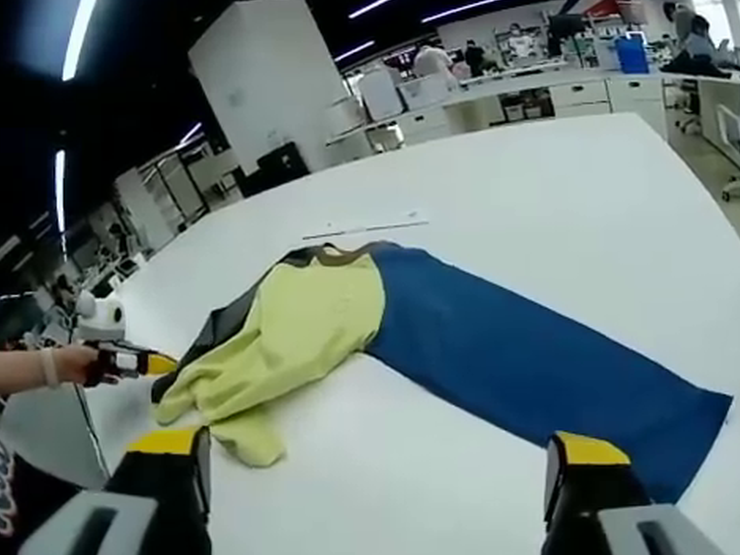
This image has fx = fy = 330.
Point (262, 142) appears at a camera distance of 290.5 cm.
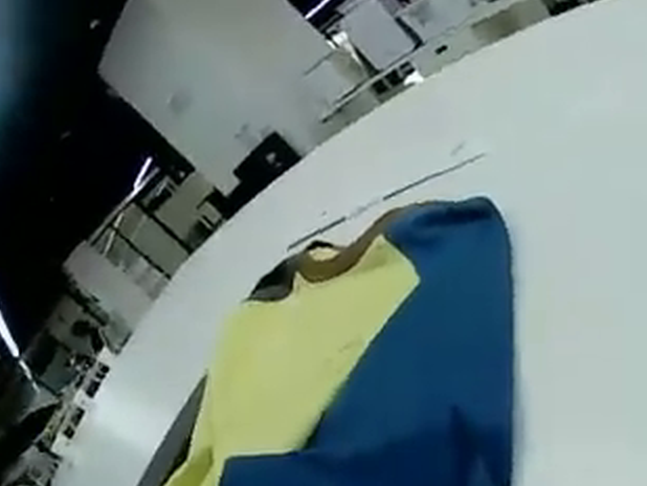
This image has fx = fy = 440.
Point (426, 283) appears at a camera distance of 22.4 cm.
